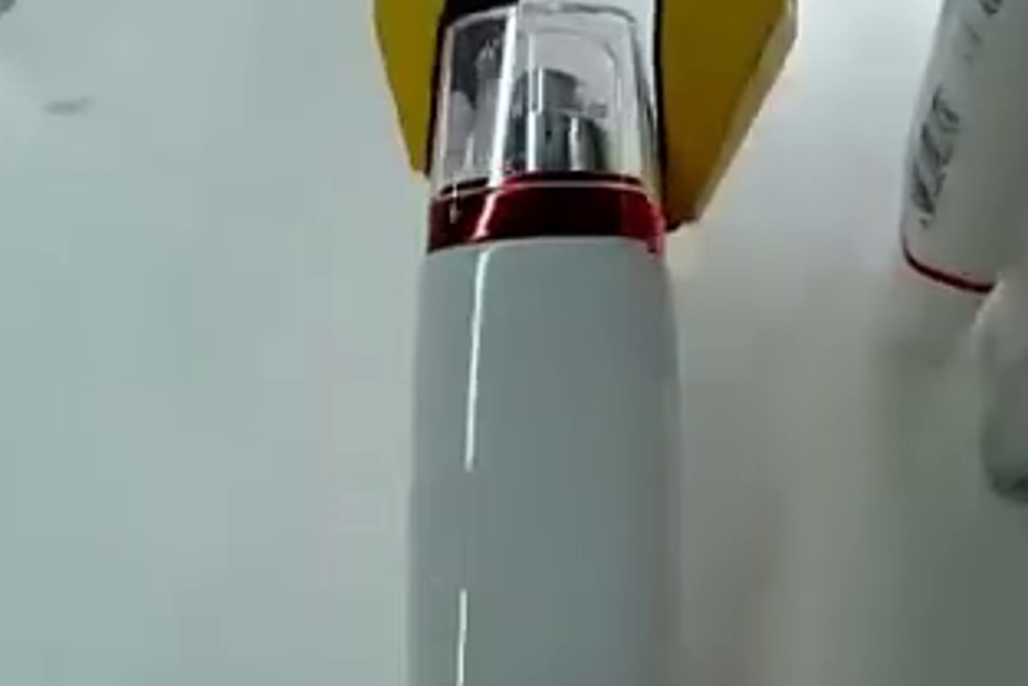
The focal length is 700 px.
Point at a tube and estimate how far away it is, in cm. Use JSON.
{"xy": [543, 497], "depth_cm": 9.2}
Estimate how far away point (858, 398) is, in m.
0.156
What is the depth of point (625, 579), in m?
0.091
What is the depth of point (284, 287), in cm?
20.8
